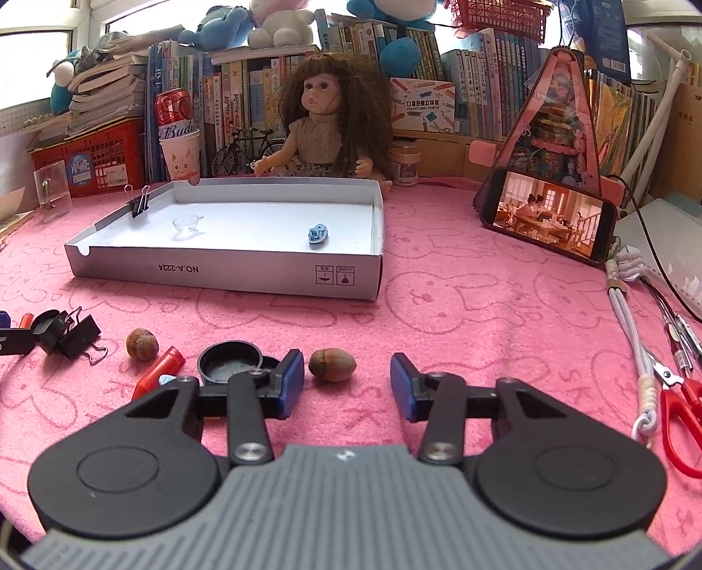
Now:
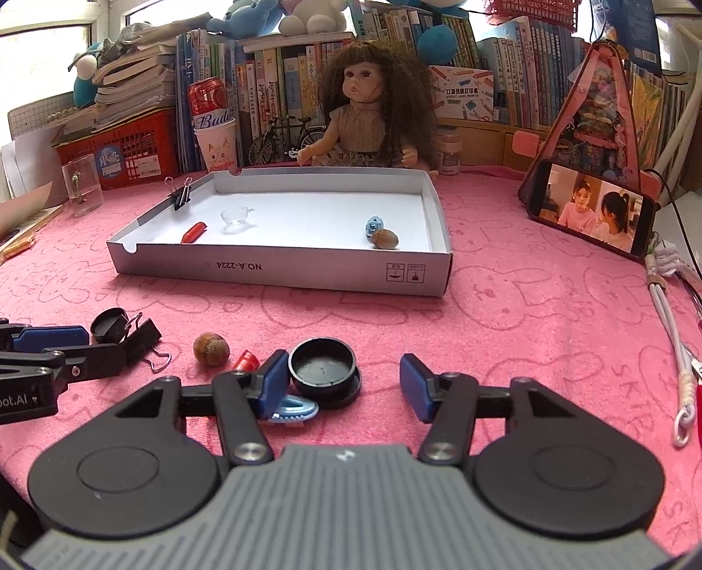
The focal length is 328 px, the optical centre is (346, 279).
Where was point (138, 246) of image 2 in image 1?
[91, 248]
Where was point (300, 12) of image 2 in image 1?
[268, 25]
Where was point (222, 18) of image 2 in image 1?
[194, 30]
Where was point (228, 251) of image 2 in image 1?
[168, 254]
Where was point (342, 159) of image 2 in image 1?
[300, 171]
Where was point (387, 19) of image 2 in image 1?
[352, 32]
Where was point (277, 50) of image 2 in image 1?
[243, 62]
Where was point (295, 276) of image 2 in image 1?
[229, 279]
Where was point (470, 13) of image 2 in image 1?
[436, 26]
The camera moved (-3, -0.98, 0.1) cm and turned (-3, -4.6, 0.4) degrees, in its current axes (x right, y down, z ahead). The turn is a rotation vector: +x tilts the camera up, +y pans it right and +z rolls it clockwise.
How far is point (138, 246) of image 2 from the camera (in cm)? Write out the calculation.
In image 1: (91, 248)
Lens distortion: too large to triangulate
Depth by eye ≈ 23.8 cm
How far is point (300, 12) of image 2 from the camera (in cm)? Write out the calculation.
In image 1: (268, 25)
Lens distortion: too large to triangulate
Depth by eye ≈ 48.1 cm
